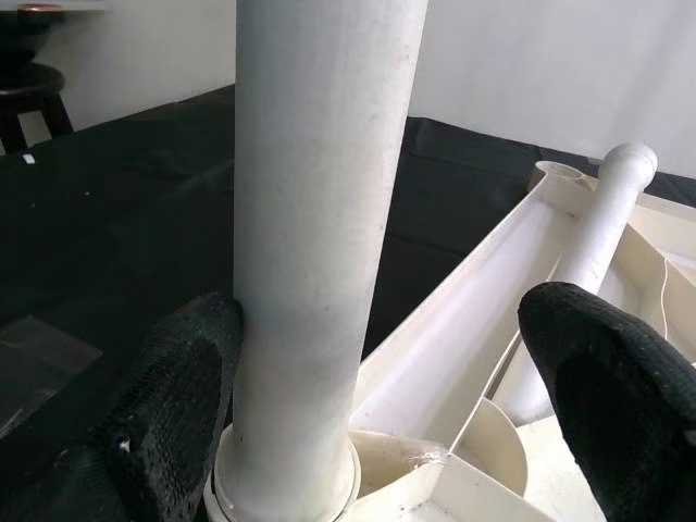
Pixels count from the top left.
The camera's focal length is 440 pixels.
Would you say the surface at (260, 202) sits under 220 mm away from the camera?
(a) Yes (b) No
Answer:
(a) Yes
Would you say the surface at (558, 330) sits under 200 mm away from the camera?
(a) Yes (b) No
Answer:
(a) Yes
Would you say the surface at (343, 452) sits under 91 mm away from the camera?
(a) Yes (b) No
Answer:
(b) No
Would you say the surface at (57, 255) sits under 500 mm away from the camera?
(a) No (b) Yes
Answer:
(b) Yes
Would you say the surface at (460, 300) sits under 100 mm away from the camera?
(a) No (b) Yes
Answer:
(a) No
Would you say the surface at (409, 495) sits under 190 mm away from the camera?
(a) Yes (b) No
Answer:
(a) Yes
